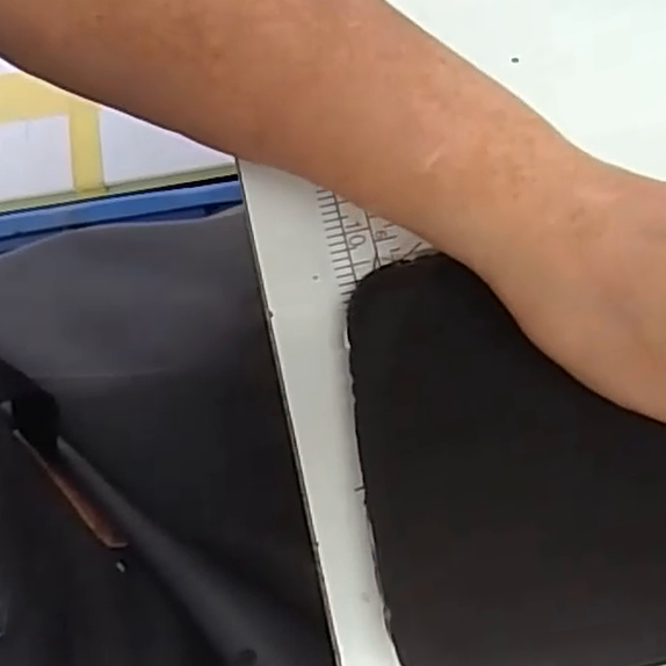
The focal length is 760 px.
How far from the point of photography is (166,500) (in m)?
0.36

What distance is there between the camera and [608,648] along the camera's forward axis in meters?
0.20

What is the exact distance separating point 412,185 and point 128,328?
0.20 metres

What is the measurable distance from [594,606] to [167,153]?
65.4 centimetres

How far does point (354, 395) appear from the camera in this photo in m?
0.23

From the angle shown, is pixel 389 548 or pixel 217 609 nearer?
pixel 389 548

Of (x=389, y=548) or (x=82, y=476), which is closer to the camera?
(x=389, y=548)

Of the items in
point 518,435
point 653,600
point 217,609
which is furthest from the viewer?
point 217,609

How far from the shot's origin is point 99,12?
0.23m

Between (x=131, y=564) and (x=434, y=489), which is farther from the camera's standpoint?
(x=131, y=564)

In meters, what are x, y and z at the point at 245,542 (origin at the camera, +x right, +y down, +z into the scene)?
(-0.035, 0.092, 0.372)

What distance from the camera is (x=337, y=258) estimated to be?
0.26m

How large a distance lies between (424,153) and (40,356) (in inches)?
9.27

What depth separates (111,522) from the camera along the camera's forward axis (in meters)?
0.35

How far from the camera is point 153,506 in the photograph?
363 millimetres

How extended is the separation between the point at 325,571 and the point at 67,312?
0.22 metres

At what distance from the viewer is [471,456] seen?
223 mm

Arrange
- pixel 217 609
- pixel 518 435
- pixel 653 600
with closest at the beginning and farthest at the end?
pixel 653 600 → pixel 518 435 → pixel 217 609

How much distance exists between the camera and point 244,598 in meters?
0.35

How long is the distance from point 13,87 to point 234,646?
0.57m

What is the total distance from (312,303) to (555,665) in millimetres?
127

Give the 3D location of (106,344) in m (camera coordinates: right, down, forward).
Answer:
(-0.095, 0.002, 0.367)

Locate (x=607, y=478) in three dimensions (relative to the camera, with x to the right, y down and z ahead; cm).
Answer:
(8.1, 4.3, 21.9)
